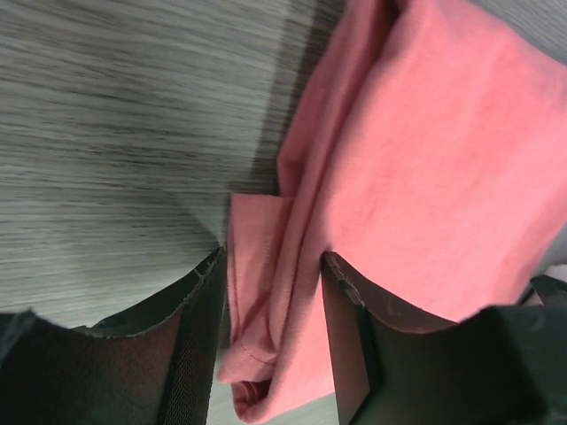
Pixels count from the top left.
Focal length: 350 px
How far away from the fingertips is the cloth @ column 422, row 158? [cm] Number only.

7.8

